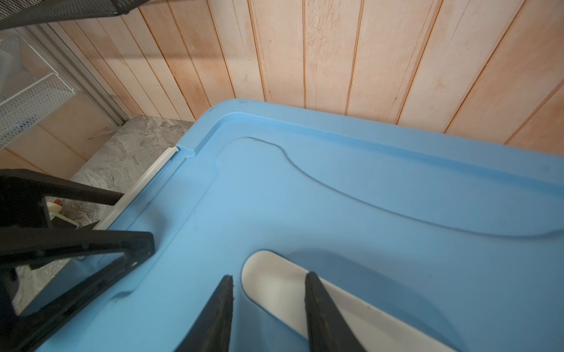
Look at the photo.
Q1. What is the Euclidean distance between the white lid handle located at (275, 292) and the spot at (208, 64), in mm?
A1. ~378 millimetres

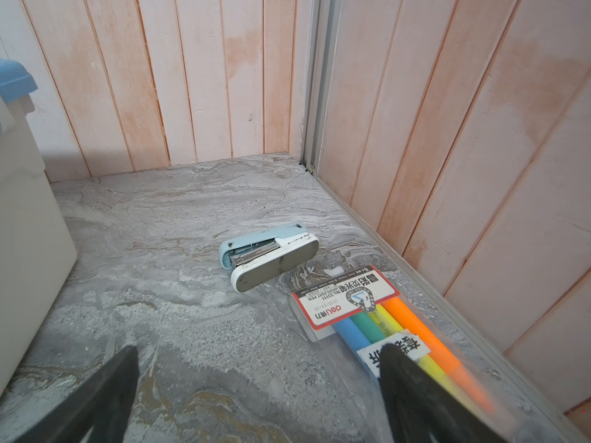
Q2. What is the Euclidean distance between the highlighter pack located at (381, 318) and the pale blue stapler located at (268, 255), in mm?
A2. ~110 millimetres

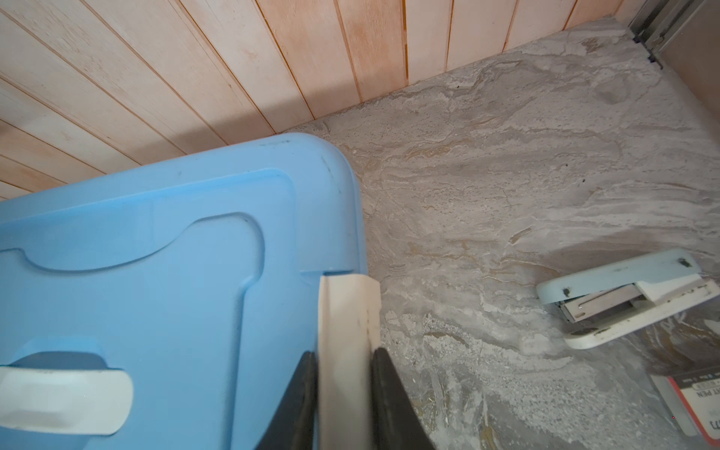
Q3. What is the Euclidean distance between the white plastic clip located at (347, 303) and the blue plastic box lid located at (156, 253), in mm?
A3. ~113 millimetres

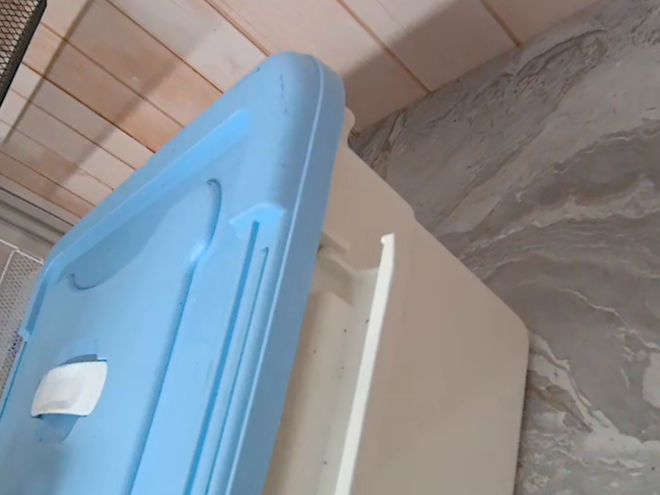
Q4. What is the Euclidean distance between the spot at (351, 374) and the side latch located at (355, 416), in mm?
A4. ~26 millimetres

